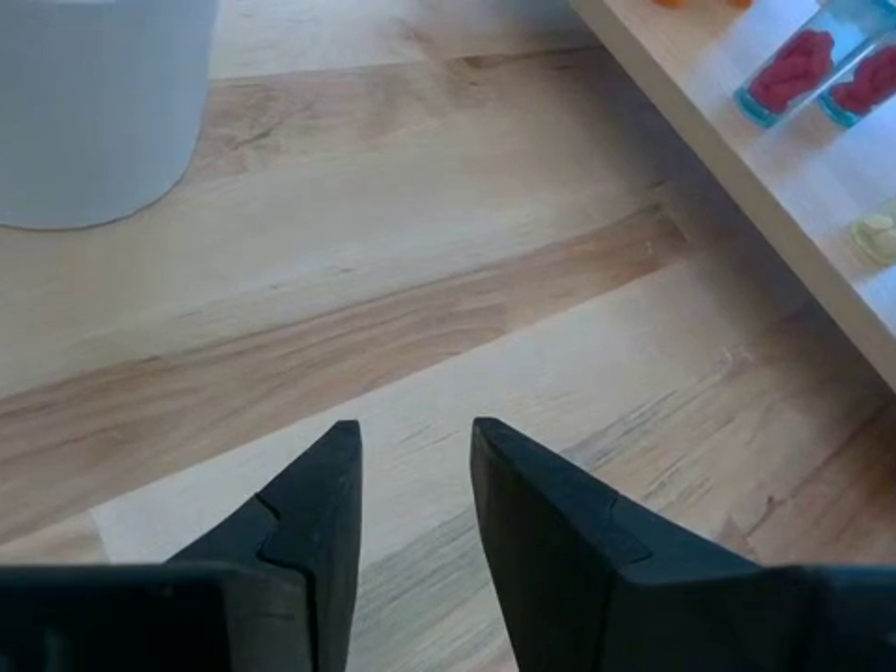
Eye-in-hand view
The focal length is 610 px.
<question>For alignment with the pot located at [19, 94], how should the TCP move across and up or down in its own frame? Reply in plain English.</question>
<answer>It's 8 cm left and 6 cm up in the gripper's frame.</answer>
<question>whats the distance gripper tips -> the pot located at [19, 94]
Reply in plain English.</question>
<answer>Distance is 11 cm.</answer>
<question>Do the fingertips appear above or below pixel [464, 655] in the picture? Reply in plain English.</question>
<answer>The fingertips appear above pixel [464, 655] in the picture.</answer>
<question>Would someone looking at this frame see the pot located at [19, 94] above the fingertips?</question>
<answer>Yes.</answer>
